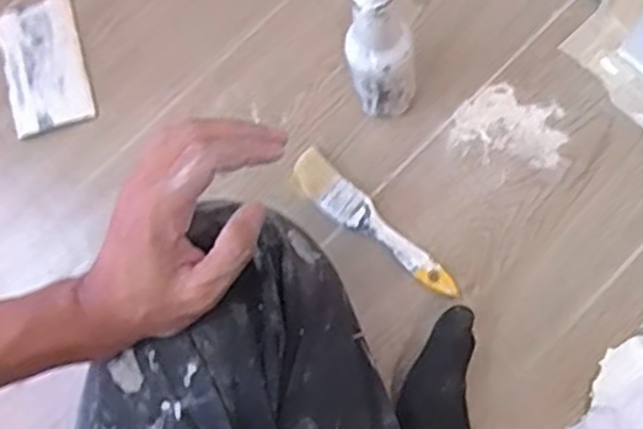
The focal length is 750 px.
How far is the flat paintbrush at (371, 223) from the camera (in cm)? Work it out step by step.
Edge pixels: (297, 158), (451, 298)
Real size across the line of sight ≈ 18.1 cm
Apparent size = √((451 - 297)² + (298 - 158)²) = 208 px
Depth = focal length × real size / apparent size = 750 × 18.1 / 208 = 65.3 cm
